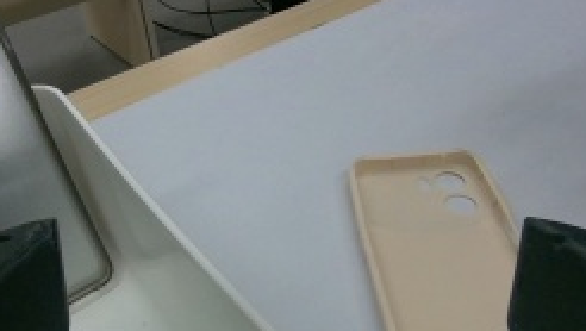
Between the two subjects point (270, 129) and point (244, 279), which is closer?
point (244, 279)

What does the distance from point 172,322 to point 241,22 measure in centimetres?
203.2

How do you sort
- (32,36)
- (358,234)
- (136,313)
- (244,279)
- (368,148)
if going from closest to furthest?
1. (136,313)
2. (244,279)
3. (358,234)
4. (368,148)
5. (32,36)

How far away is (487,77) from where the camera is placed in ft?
1.417

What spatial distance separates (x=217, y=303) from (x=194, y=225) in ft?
0.499

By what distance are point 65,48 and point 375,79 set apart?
1972 millimetres

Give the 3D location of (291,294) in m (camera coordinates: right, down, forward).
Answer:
(-0.001, 0.066, 0.262)

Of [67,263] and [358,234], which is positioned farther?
[358,234]

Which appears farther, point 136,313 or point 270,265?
point 270,265

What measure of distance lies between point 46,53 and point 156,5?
20.25 inches

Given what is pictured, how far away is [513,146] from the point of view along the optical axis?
35.8cm

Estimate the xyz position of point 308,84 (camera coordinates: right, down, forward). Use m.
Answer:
(0.011, -0.065, 0.432)

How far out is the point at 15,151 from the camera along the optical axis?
0.237 m

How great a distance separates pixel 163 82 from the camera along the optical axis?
0.490 m

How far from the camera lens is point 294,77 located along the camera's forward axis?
1.451 feet

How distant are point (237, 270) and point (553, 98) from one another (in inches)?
10.89

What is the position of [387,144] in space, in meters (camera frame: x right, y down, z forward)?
(0.063, -0.014, 0.363)

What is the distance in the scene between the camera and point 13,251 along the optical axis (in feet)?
0.250

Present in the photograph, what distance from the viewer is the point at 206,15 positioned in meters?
2.201

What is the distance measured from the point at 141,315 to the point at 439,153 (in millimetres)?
207

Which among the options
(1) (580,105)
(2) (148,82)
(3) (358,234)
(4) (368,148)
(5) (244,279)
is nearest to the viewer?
(5) (244,279)

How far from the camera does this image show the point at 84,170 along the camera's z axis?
0.256 meters

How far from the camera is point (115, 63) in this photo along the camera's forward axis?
1960 mm
